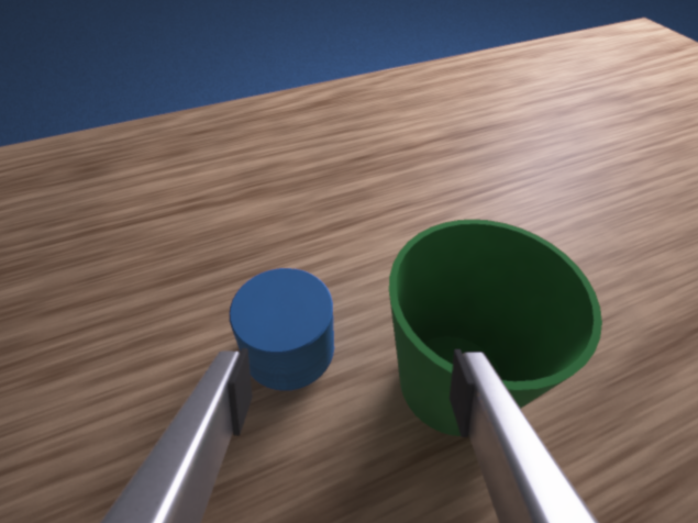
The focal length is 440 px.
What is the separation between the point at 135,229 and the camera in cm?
30.8

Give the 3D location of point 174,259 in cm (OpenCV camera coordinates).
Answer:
(-11.6, -0.1, 29.0)

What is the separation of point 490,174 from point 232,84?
1.526m

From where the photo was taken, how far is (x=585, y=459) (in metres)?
0.211

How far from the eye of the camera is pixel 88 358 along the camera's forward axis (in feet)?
0.798

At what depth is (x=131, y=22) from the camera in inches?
78.71

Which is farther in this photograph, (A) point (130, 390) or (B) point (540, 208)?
(B) point (540, 208)

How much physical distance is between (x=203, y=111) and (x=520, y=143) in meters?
0.289

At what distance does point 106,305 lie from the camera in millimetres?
266

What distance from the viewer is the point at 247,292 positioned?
0.729ft

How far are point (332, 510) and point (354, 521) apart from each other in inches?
0.42

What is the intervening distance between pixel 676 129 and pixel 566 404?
316 mm

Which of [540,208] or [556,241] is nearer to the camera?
[556,241]

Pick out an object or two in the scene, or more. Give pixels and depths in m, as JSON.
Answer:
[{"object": "cup", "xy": [487, 312], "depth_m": 0.229}, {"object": "cylinder", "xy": [285, 327], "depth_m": 0.209}]

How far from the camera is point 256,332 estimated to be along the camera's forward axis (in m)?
0.207

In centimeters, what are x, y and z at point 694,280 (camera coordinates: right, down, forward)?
(22.3, 1.2, 28.2)

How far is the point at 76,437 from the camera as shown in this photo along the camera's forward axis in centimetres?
21.6

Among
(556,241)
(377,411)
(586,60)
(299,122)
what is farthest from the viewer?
(586,60)
